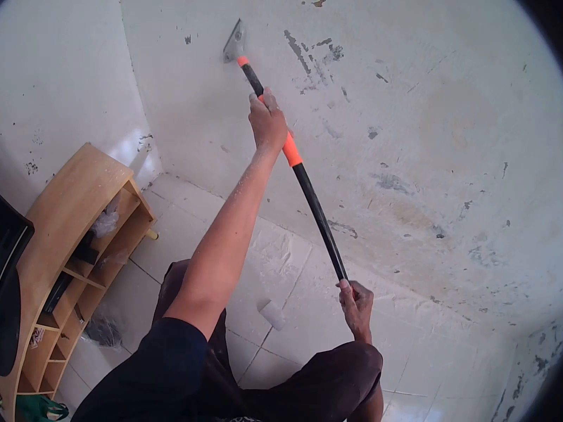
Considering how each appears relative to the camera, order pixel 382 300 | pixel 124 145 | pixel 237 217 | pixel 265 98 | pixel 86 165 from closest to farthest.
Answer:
pixel 237 217
pixel 265 98
pixel 86 165
pixel 124 145
pixel 382 300

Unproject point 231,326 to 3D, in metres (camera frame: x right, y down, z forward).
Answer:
(-0.160, 0.388, 0.641)

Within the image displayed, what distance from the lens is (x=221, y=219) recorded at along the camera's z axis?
325mm

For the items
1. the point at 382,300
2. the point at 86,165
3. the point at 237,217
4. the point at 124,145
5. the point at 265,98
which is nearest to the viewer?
the point at 237,217

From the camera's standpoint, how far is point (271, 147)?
1.160 ft

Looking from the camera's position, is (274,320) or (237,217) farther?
(274,320)

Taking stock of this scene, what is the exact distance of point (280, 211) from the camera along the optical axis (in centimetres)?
79.6

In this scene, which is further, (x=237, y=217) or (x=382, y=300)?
(x=382, y=300)

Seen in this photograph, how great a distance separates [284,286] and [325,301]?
0.16 m

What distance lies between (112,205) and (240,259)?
461mm

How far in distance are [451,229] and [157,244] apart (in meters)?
1.00

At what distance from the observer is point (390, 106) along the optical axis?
33.9cm

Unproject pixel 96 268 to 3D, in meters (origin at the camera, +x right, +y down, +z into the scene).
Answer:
(-0.605, 0.194, 0.500)

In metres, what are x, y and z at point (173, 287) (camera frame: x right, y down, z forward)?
(-0.191, 0.138, 0.334)

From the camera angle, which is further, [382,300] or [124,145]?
[382,300]

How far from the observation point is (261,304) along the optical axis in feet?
2.27

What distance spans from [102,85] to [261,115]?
59.3cm

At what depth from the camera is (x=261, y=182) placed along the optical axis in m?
0.35

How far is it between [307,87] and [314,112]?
0.06 meters

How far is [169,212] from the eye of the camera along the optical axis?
823 mm

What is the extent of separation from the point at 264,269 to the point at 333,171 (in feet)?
1.41

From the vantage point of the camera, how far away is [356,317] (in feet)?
1.34

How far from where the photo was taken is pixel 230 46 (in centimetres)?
35.2
